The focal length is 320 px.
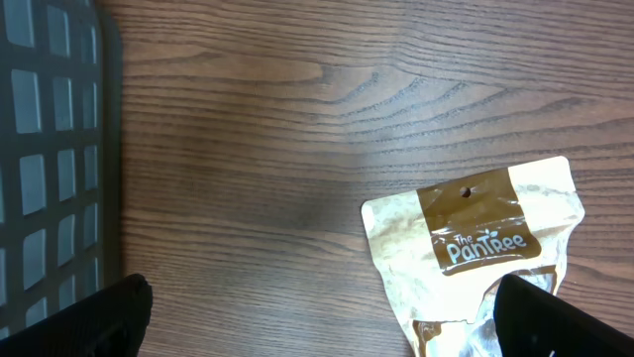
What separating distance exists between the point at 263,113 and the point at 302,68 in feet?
0.141

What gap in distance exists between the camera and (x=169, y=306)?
262 millimetres

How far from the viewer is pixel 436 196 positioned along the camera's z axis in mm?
245

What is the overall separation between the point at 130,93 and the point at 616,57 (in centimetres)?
35.0

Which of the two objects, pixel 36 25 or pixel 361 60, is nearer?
pixel 36 25

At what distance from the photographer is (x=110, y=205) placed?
0.229 metres

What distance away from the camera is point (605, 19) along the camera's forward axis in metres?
0.222

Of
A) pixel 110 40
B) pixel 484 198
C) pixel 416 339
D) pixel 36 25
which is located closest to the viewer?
pixel 36 25

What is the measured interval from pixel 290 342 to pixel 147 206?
160 mm

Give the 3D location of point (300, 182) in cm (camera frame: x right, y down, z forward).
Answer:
(-1.4, 0.3, 24.4)

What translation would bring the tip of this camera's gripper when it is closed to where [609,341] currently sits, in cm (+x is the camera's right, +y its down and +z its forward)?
(5.6, -0.3, -3.5)

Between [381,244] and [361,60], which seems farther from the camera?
[381,244]

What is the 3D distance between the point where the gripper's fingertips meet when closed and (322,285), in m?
0.171

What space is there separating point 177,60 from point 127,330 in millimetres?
199

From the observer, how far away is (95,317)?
0.072 m

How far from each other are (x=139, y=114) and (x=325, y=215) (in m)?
0.158

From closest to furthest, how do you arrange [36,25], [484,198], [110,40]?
[36,25], [110,40], [484,198]

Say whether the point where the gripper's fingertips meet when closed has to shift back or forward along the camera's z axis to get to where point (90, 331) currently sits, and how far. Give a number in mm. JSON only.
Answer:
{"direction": "back", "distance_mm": 24}

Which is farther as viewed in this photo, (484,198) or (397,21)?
(484,198)

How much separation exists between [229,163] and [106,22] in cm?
12.0

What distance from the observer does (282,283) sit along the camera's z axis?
258mm

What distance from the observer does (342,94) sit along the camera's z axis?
23.3cm

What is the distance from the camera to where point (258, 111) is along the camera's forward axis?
0.772 feet

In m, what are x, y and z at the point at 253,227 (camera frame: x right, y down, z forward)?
(-0.051, 0.037, 0.250)

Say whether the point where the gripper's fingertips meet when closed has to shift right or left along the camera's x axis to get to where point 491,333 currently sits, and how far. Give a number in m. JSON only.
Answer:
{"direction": "right", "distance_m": 0.049}

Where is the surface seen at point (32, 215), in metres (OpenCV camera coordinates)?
(-0.130, 0.016, 0.144)

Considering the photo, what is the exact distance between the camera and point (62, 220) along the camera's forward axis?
16.7cm
